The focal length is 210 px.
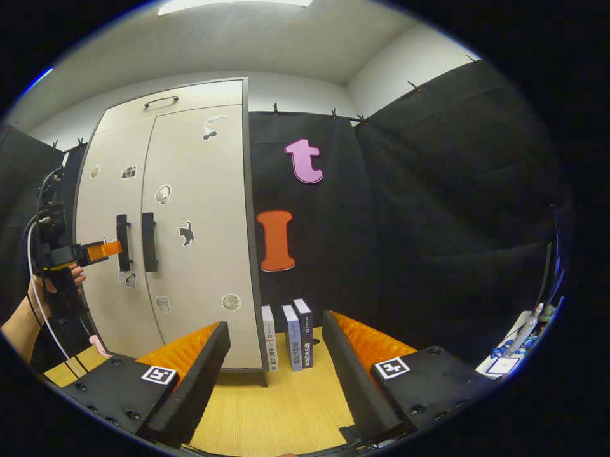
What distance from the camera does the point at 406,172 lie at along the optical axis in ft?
2.933

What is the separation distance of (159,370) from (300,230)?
915 millimetres

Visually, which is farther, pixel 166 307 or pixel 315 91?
pixel 315 91

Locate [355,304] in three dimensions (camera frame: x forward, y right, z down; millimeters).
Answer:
(1009, 287, 459)

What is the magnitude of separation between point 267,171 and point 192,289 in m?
0.741

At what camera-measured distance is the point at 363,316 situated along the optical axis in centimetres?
101.6

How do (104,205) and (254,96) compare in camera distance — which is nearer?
(104,205)

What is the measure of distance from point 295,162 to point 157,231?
0.792 metres

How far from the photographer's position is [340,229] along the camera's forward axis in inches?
39.86

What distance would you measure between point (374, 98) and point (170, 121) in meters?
1.634

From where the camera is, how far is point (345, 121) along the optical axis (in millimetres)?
1101

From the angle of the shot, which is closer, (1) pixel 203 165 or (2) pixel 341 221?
(1) pixel 203 165

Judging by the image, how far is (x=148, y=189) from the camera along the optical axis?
1.172 ft

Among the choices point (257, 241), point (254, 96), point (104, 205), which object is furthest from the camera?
point (254, 96)

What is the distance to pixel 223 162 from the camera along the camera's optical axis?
41.6cm

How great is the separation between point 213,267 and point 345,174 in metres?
0.884

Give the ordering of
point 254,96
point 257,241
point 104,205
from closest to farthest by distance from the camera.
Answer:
point 104,205, point 257,241, point 254,96

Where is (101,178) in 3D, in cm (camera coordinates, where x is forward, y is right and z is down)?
(31.7, -52.0, -16.0)

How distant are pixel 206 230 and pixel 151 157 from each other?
0.858 feet

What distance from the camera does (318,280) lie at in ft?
3.185

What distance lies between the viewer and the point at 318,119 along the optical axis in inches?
42.14

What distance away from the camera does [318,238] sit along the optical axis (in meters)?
0.981

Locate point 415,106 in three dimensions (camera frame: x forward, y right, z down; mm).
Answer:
(755, 605, -695)
